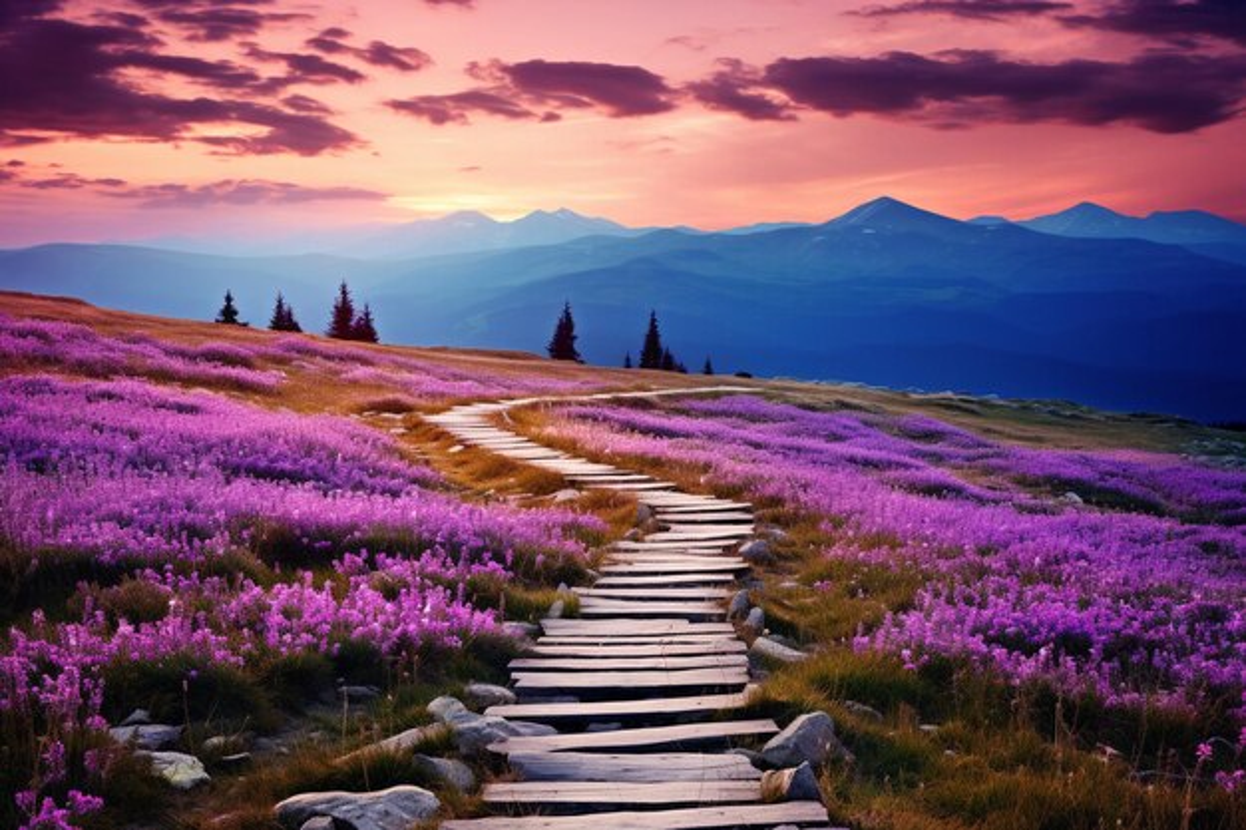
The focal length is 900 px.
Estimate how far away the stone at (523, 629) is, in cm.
869.9
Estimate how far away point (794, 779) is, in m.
5.27
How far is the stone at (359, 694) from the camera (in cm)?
718.4
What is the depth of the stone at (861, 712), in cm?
724.2
